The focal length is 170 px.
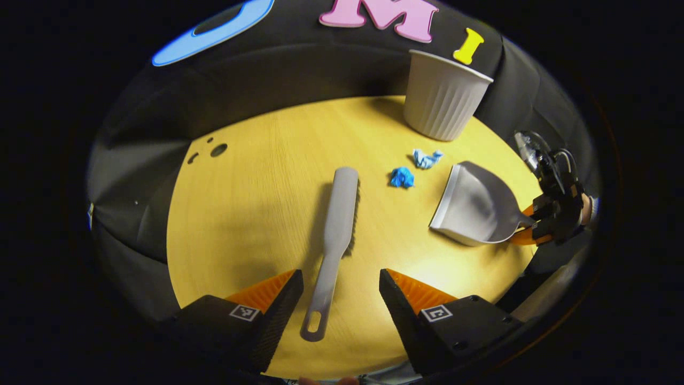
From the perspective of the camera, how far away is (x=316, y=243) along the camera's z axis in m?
0.26

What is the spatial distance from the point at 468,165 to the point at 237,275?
0.55 metres

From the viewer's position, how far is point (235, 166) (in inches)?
13.65

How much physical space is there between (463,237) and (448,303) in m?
0.22

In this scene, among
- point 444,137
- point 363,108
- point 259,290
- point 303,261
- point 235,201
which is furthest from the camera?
point 363,108

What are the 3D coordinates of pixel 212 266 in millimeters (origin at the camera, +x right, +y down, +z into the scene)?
(-232, 146, 217)

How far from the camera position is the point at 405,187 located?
32.6cm

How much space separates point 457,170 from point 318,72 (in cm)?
45.2

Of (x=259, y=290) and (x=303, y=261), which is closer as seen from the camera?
(x=259, y=290)

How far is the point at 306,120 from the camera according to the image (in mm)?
449

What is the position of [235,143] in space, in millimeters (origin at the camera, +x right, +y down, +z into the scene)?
(-291, -161, 388)

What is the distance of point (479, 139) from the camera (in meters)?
0.46

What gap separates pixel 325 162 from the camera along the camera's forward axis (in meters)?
0.36

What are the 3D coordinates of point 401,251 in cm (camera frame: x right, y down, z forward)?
(9.8, 10.5, 25.3)

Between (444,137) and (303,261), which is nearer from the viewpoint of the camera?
(303,261)

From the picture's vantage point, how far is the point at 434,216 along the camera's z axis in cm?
28.5

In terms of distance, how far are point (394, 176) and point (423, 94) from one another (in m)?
0.24

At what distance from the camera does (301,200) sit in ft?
1.00

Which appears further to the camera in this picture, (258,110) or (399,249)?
(258,110)

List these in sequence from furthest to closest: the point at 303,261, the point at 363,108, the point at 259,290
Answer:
the point at 363,108 → the point at 303,261 → the point at 259,290

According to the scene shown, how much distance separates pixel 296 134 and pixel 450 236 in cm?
44.1

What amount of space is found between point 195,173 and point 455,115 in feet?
2.26

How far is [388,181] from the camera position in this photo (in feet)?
1.10
